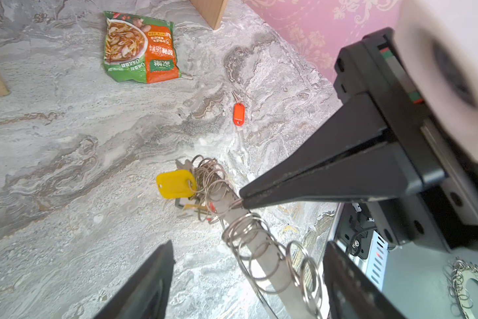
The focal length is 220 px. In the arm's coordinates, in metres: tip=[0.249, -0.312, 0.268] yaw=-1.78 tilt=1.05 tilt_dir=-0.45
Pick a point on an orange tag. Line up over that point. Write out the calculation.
Orange tag: at (238, 113)
Going straight down, the gripper lands at: (170, 264)
Error right in the image ≈ 0.090 m
Error up in the image ≈ 0.246 m
Image right, in the arm's axes = (cos(yaw), sin(yaw)) = (cos(-1.78), sin(-1.78)) = (-0.208, -0.978)
Image up, in the arm's axes = (-sin(yaw), cos(yaw)) = (0.978, -0.208)
Move = error right · image right + error up · image up = 0.090 · (-0.208, -0.978) + 0.246 · (0.978, -0.208) = (0.222, -0.139) m
New position = tip + move = (0.249, -0.312) + (0.222, -0.139) = (0.471, -0.451) m
Distance to move = √(0.222² + (-0.139)²) = 0.262 m
Lined up to begin with (within 0.02 m)? 0.262 ≥ 0.02, so no
